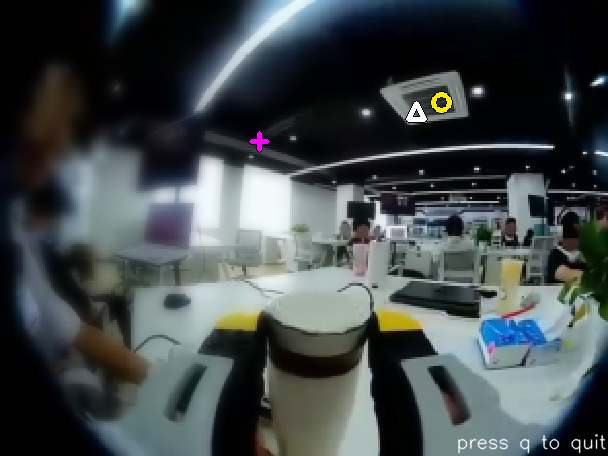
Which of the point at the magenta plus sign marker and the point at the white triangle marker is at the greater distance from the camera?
point at the magenta plus sign marker
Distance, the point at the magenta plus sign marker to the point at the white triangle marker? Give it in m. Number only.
3.15
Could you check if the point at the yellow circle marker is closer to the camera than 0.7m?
no
